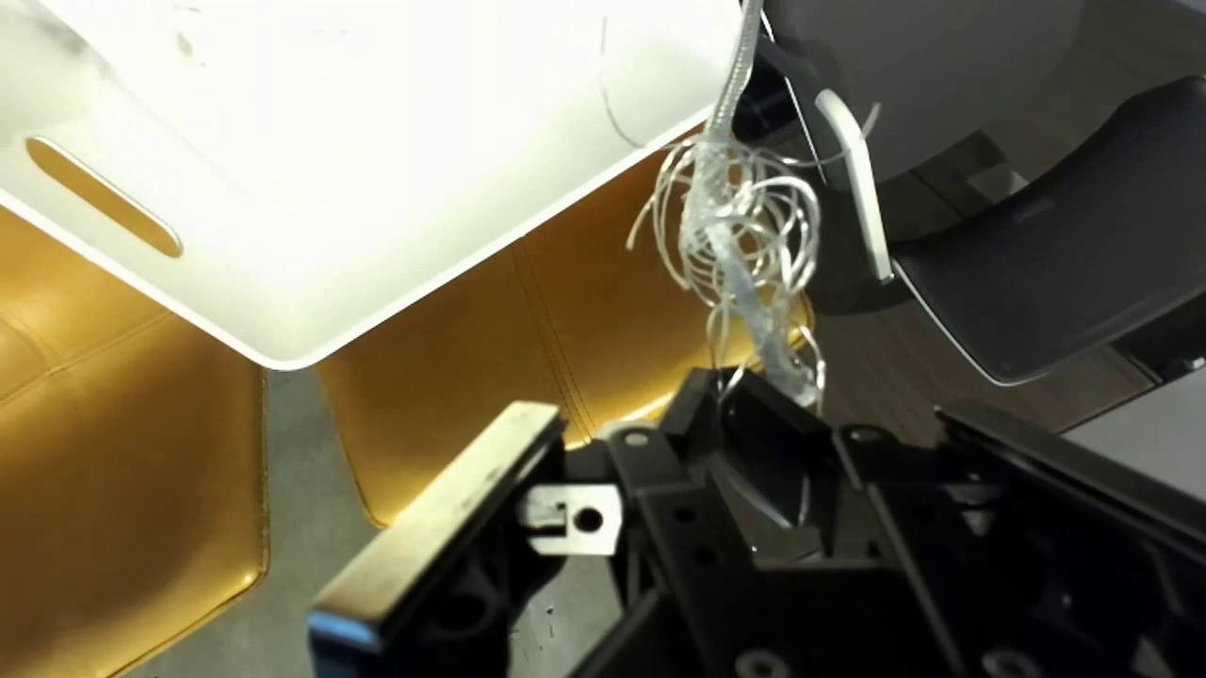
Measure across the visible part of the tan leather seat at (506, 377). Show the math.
Real size ≈ 27.1 cm
Opposite edges: (354, 473), (668, 276)
Size in the image = √((668 − 354)² + (473 − 276)²) = 371 px
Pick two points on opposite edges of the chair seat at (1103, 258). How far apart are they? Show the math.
Real size ≈ 29.4 cm
Opposite edges: (1049, 171), (1144, 322)
Size in the image = √((1144 − 1049)² + (322 − 171)²) = 178 px
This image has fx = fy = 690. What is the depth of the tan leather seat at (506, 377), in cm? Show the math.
Depth = focal length × real size ÷ size in the image = 690 × 27.1 ÷ 371 = 50.4 cm
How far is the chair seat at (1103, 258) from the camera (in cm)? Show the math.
Depth = focal length × real size ÷ size in the image = 690 × 29.4 ÷ 178 = 114.0 cm
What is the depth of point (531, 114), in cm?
50.6
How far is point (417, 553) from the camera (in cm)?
9.2
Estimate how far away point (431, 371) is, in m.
0.525
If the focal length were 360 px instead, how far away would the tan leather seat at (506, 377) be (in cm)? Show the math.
Depth = focal length × real size ÷ size in the image = 360 × 27.1 ÷ 371 = 26.3 cm
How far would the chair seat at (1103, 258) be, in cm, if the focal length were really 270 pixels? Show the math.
Depth = focal length × real size ÷ size in the image = 270 × 29.4 ÷ 178 = 44.6 cm
